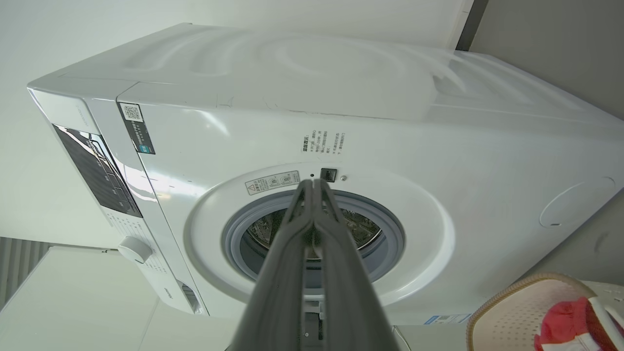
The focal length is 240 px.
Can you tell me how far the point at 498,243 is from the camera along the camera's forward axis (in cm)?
41.6

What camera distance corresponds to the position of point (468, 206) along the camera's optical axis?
0.351 meters

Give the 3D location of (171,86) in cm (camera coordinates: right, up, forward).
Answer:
(-16.4, 10.3, 28.2)

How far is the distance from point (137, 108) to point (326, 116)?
0.673 ft

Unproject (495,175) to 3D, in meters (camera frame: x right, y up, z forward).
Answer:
(0.248, -0.003, 0.315)

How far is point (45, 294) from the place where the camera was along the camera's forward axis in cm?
113.4

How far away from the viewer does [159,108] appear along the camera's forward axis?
0.837ft

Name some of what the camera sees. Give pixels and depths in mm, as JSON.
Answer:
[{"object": "clothes", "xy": [565, 319], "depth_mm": 334}, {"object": "basket", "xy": [512, 311], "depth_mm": 435}]

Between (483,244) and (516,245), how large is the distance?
0.067 meters

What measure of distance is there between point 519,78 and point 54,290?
205.0cm

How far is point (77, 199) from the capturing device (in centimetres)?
110.2

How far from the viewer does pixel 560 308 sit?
35.1 cm

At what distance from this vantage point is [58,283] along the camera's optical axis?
3.875ft

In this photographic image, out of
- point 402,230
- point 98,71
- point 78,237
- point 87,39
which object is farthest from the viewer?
point 78,237

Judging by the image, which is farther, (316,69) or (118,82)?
(316,69)

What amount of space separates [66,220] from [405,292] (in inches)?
63.96

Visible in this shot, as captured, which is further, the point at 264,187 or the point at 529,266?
the point at 529,266

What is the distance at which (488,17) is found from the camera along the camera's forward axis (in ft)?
2.208
